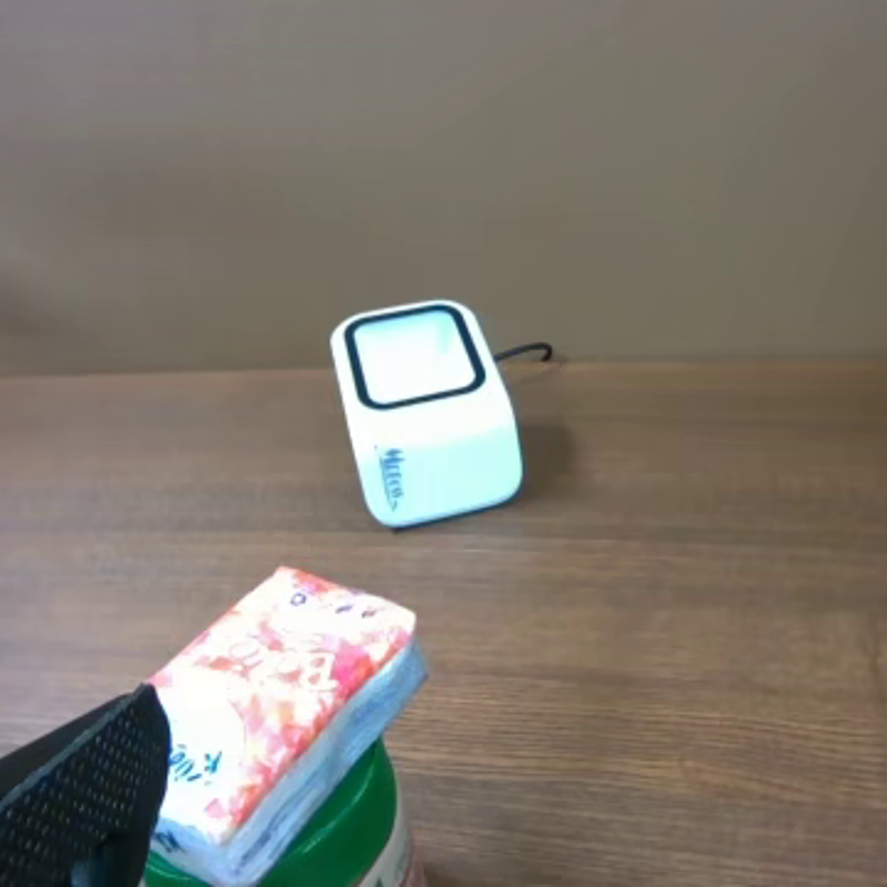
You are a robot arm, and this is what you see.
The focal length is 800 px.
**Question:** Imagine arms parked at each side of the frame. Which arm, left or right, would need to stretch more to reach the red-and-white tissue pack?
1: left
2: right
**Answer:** 2: right

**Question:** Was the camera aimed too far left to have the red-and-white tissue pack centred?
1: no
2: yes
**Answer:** 1: no

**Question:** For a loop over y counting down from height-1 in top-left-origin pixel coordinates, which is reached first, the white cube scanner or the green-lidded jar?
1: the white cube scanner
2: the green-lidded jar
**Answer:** 2: the green-lidded jar

